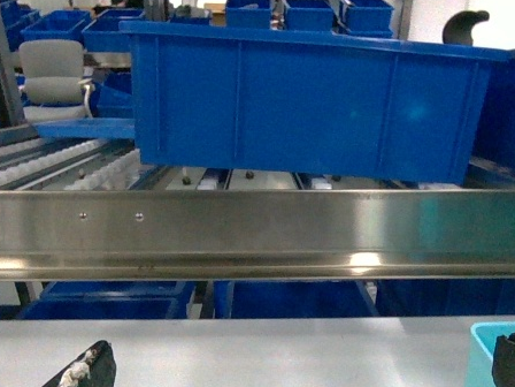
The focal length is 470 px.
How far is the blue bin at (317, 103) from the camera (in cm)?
59.0
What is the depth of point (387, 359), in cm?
51.1
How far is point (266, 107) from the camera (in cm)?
58.0
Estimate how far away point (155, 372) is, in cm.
49.4
